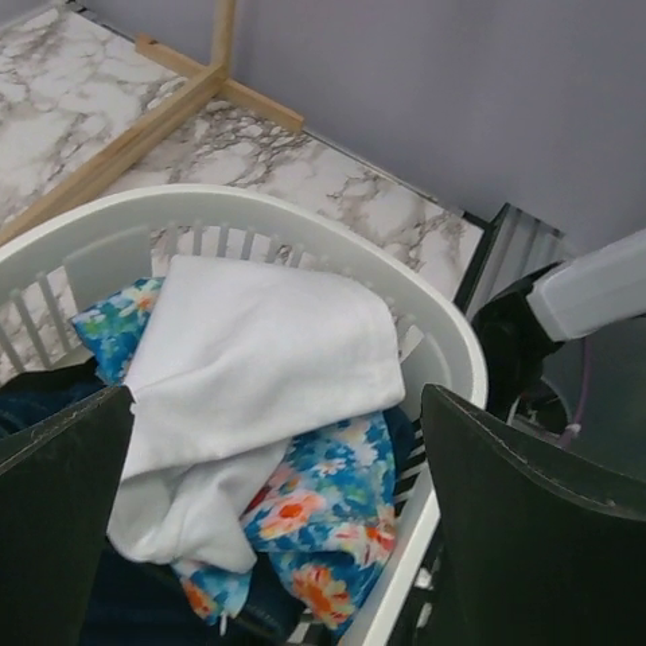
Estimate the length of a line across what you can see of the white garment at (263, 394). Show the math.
True span ~ 20.7 cm
Edge pixels: (244, 571), (278, 266)
Span in pixels = sqrt((278 - 244)**2 + (571 - 266)**2) = 307 px
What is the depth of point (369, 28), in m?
0.660
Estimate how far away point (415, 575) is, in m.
0.296
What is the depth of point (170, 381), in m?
0.293
